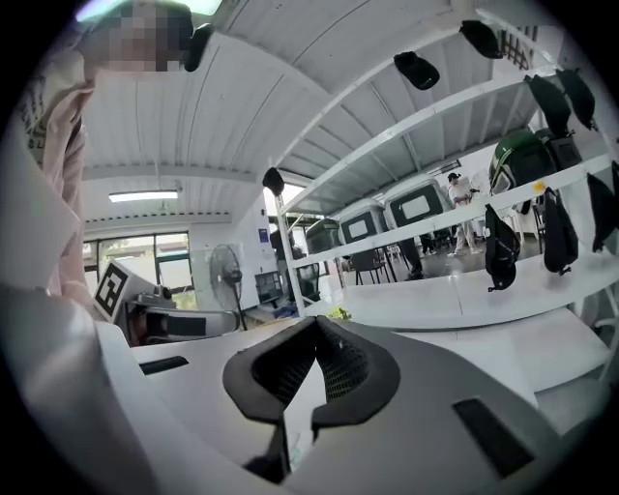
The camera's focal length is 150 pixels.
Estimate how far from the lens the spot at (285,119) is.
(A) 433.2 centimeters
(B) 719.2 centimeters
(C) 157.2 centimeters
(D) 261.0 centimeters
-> (C) 157.2 centimeters
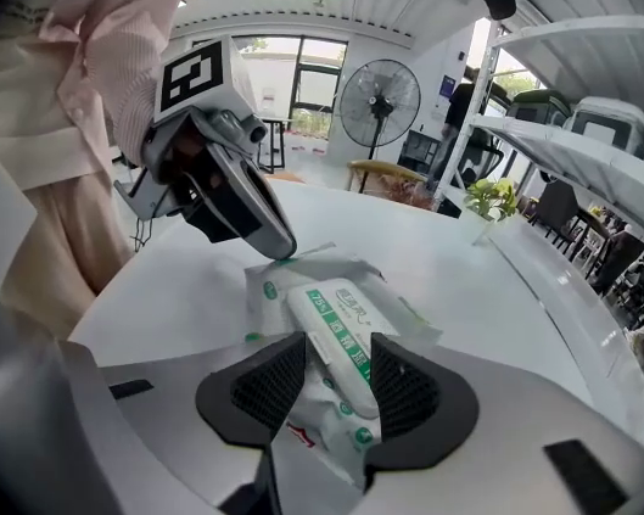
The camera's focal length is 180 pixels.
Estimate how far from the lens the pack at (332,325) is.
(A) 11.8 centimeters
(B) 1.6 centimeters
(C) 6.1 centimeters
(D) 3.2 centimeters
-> (A) 11.8 centimeters
